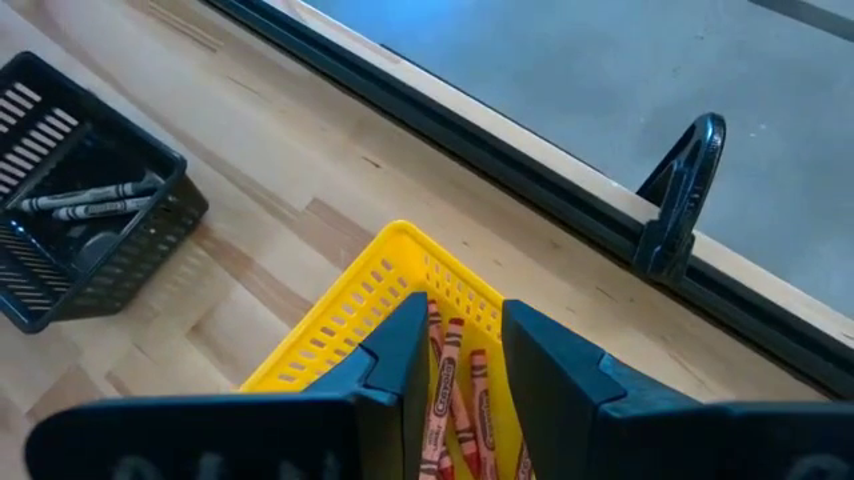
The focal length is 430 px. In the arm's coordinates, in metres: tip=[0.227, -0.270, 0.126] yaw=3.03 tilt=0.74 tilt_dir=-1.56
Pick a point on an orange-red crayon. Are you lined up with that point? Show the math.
Orange-red crayon: pixel (478, 354)
Spot straight below the gripper: (484, 362)
Gap right in the image ≈ -0.003 m
Gap up in the image ≈ 0.005 m
Image right, in the arm's axes = (cos(yaw), sin(yaw)) = (cos(3.03), sin(3.03)) = (-0.994, 0.111)
Image up, in the arm's axes = (-sin(yaw), cos(yaw)) = (-0.111, -0.994)
Move = gap right * image right + gap up * image up = -0.003 * (-0.994, 0.111) + 0.005 * (-0.111, -0.994) = (0.002, -0.005) m
Target = tip + move = (0.227, -0.270) + (0.002, -0.005) = (0.229, -0.275) m
Distance to move = sqrt(0.002^2 + (-0.005)^2) = 0.005 m
Lined up (within 0.02 m)? 0.005 < 0.02, so yes
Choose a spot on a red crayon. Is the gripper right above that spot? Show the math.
Red crayon: pixel (463, 427)
Spot straight below the gripper: (484, 362)
Gap right in the image ≈ -0.011 m
Gap up in the image ≈ -0.031 m
Image right, in the arm's axes = (cos(yaw), sin(yaw)) = (cos(3.03), sin(3.03)) = (-0.994, 0.111)
Image up, in the arm's axes = (-sin(yaw), cos(yaw)) = (-0.111, -0.994)
Move = gap right * image right + gap up * image up = -0.011 * (-0.994, 0.111) + (-0.031) * (-0.111, -0.994) = (0.014, 0.030) m
Target = tip + move = (0.227, -0.270) + (0.014, 0.030) = (0.241, -0.240) m
Distance to move = sqrt(0.014^2 + 0.030^2) = 0.033 m
Lined up (within 0.02 m)? 0.033 >= 0.02, so no
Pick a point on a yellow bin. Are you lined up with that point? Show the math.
Yellow bin: pixel (404, 266)
Spot straight below the gripper: (484, 362)
Gap right in the image ≈ -0.038 m
Gap up in the image ≈ 0.047 m
Image right, in the arm's axes = (cos(yaw), sin(yaw)) = (cos(3.03), sin(3.03)) = (-0.994, 0.111)
Image up, in the arm's axes = (-sin(yaw), cos(yaw)) = (-0.111, -0.994)
Move = gap right * image right + gap up * image up = -0.038 * (-0.994, 0.111) + 0.047 * (-0.111, -0.994) = (0.033, -0.051) m
Target = tip + move = (0.227, -0.270) + (0.033, -0.051) = (0.260, -0.321) m
Distance to move = sqrt(0.033^2 + (-0.051)^2) = 0.061 m
Lined up (within 0.02 m)? 0.061 >= 0.02, so no
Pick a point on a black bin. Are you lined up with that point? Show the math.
Black bin: pixel (60, 247)
Spot straight below the gripper: (484, 362)
Gap right in the image ≈ -0.271 m
Gap up in the image ≈ 0.075 m
Image right, in the arm's axes = (cos(yaw), sin(yaw)) = (cos(3.03), sin(3.03)) = (-0.994, 0.111)
Image up, in the arm's axes = (-sin(yaw), cos(yaw)) = (-0.111, -0.994)
Move = gap right * image right + gap up * image up = -0.271 * (-0.994, 0.111) + 0.075 * (-0.111, -0.994) = (0.261, -0.105) m
Target = tip + move = (0.227, -0.270) + (0.261, -0.105) = (0.488, -0.375) m
Distance to move = sqrt(0.261^2 + (-0.105)^2) = 0.281 m
Lined up (within 0.02 m)? 0.281 >= 0.02, so no
